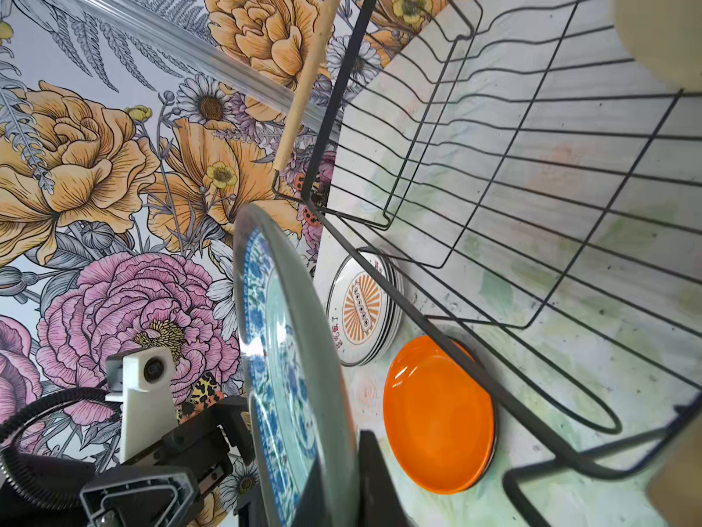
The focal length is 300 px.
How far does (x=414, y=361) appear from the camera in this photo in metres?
0.37

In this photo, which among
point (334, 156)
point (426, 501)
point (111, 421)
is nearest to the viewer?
point (426, 501)

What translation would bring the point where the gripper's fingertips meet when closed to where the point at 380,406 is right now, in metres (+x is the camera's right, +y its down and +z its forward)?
(0.045, 0.143, 0.336)

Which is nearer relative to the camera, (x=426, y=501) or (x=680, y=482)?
(x=680, y=482)

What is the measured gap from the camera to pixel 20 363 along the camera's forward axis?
20.03 inches

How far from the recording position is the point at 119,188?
23.67 inches

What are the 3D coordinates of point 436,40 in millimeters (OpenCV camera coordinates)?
(142, -344, 510)

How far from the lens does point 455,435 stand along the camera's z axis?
1.009 ft

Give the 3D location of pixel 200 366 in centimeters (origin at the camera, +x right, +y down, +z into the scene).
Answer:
(-34.1, 21.9, 65.5)

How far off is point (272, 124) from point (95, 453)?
2.540ft

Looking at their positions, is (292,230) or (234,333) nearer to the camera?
(234,333)

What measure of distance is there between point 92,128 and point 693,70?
836mm

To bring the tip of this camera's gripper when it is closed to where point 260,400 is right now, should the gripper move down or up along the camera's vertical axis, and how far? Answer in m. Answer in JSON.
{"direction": "down", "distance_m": 0.025}

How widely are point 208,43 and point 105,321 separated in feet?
1.95

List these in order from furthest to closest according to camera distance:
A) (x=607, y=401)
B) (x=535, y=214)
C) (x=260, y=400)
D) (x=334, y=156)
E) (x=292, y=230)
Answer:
(x=334, y=156) → (x=292, y=230) → (x=535, y=214) → (x=607, y=401) → (x=260, y=400)

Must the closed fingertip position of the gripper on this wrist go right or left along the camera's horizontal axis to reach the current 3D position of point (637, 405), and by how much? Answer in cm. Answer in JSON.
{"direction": "right", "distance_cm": 20.3}

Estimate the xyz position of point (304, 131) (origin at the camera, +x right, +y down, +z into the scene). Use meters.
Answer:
(-0.130, -0.336, 0.825)

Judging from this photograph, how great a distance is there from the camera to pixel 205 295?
670 millimetres

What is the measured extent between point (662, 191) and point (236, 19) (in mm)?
726

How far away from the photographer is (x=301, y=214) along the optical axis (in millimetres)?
806

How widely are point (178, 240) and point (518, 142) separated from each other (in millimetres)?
652

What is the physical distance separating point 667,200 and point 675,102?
0.07 m

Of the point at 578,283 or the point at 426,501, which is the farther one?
the point at 426,501

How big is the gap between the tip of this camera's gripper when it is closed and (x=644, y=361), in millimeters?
235

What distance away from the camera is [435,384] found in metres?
0.34

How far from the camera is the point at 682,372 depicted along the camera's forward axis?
0.19m

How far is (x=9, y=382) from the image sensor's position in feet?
1.64
